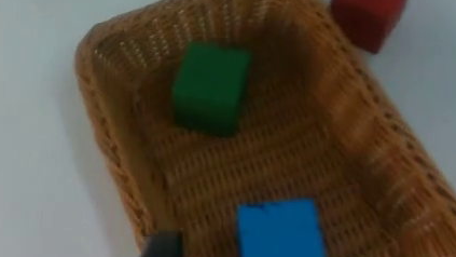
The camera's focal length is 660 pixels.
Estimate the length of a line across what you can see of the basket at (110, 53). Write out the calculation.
True size ≈ 19.8 cm
Edge pixels: (136, 237), (400, 115)
Apparent size = √((400 − 136)² + (237 − 115)²) = 291 px
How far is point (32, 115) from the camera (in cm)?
56.5
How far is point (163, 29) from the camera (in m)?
0.533
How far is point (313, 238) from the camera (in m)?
0.419
